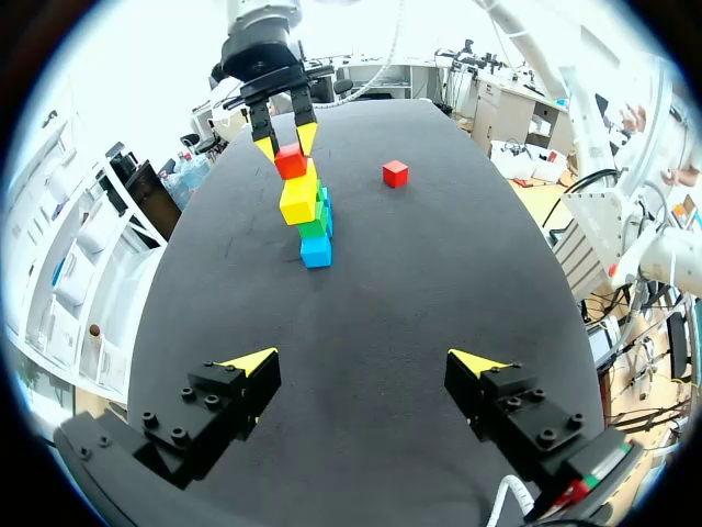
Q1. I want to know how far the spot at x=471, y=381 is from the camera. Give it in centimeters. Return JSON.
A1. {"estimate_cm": 7.6}

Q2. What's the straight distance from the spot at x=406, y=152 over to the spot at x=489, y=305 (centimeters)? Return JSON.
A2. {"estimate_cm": 34.5}

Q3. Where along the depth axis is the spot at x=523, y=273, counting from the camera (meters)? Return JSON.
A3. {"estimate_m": 0.254}

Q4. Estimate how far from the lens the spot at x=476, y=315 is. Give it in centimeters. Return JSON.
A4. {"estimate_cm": 23.2}

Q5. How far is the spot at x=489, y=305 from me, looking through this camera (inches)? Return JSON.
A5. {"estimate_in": 9.3}

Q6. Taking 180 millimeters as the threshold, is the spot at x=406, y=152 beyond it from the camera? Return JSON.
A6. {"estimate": true}

